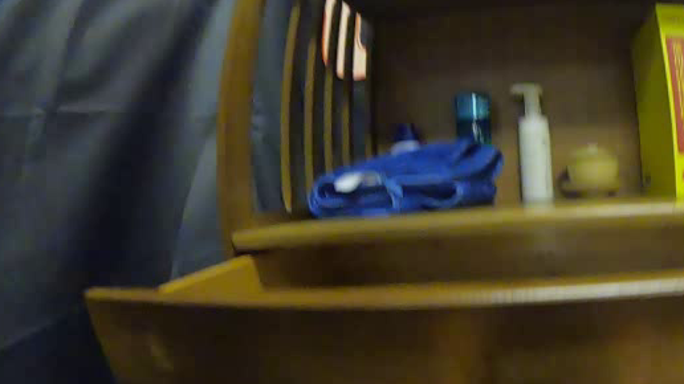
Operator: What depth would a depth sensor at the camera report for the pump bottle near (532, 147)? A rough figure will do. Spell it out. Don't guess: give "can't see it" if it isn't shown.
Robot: sixty-five centimetres
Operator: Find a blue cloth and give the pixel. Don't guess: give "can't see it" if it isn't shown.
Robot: (408, 178)
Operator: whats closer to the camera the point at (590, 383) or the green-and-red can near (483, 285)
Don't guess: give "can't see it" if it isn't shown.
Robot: can't see it
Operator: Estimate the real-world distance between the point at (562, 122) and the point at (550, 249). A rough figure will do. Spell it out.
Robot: forty-four centimetres
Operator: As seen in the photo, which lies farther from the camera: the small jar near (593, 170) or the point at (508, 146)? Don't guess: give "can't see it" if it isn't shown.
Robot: the point at (508, 146)
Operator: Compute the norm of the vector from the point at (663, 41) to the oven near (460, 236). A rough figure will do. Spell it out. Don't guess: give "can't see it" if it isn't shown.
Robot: can't see it
